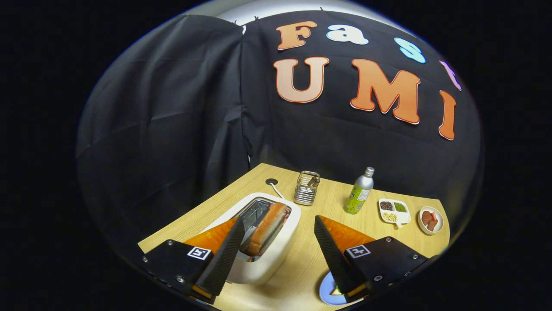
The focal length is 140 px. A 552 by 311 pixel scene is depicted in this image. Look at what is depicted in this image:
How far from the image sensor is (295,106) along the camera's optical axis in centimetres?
71.0

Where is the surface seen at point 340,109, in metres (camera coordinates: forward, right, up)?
(0.585, 0.285, 0.283)

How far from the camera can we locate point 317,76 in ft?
1.843

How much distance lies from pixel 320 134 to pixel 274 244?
648 mm

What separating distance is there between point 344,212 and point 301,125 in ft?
1.775

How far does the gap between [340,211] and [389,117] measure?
0.513 meters

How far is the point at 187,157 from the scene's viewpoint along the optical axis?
0.610 m

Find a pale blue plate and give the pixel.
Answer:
(326, 290)

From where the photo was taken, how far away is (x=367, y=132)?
21.93 inches

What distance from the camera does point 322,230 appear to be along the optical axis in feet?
0.371

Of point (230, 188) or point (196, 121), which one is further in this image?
point (196, 121)

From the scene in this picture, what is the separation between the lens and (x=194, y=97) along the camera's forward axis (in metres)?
0.536

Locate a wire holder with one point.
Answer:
[306, 188]

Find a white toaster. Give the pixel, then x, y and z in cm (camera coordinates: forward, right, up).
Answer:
[276, 253], at (15.3, -0.4, -14.3)

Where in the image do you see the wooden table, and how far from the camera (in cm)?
(327, 207), 46.4 cm

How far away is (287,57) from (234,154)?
2.555 ft

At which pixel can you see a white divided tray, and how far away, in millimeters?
[394,211], 383 millimeters

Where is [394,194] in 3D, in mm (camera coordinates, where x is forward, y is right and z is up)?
(496, 556, -184)

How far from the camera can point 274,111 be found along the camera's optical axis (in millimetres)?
803

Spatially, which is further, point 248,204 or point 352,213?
point 352,213

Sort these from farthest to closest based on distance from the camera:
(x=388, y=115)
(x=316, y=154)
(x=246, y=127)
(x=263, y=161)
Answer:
(x=263, y=161) → (x=246, y=127) → (x=316, y=154) → (x=388, y=115)

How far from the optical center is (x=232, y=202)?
18.18 inches

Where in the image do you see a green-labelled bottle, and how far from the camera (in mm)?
(358, 197), 381 mm
